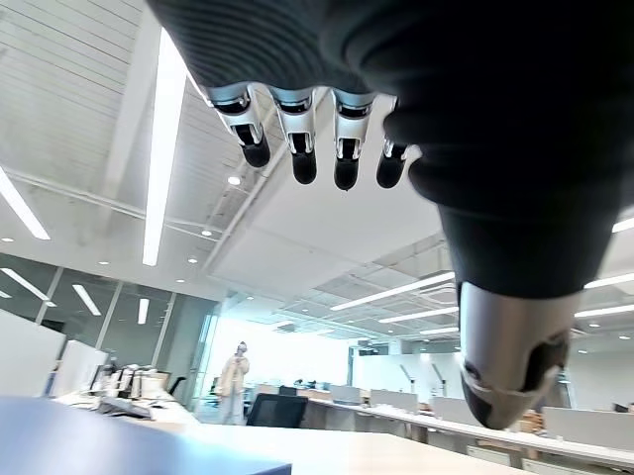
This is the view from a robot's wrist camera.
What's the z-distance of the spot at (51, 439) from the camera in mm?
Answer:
~205 millimetres.
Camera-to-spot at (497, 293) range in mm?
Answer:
~71 millimetres.
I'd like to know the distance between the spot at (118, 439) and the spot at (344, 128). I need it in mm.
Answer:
~259 millimetres.
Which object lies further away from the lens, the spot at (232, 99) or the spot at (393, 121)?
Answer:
The spot at (232, 99).
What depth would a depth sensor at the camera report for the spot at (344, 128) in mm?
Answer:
~156 millimetres.
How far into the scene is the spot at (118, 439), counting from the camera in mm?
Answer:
~221 millimetres.
